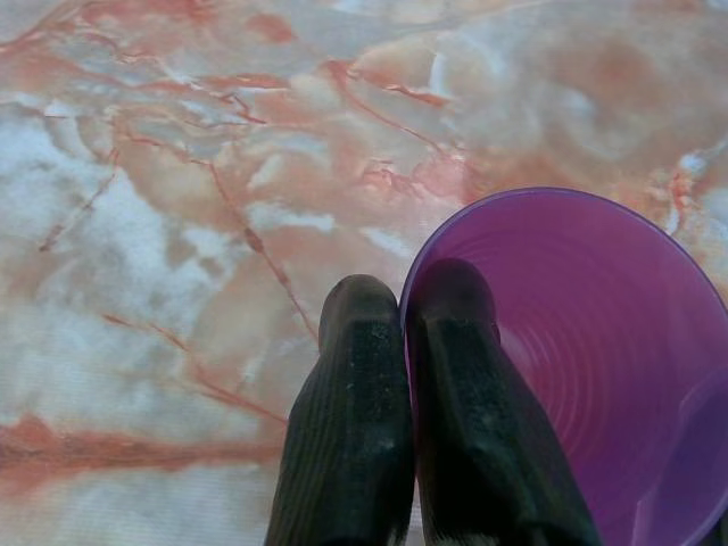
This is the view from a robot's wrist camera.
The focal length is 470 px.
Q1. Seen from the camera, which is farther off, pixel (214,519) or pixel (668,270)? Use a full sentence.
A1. Depth comparison of pixel (214,519) and pixel (668,270): the farther is pixel (214,519).

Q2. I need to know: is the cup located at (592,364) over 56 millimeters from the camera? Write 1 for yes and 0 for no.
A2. 1

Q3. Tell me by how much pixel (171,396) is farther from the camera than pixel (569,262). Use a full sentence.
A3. The depth offset of pixel (171,396) relative to pixel (569,262) is 43 millimeters.

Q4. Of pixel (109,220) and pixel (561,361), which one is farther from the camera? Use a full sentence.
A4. For pixel (561,361) versus pixel (109,220), the deeper object is pixel (109,220).

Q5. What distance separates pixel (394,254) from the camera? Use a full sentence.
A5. The distance between the lens and pixel (394,254) is 189 millimeters.

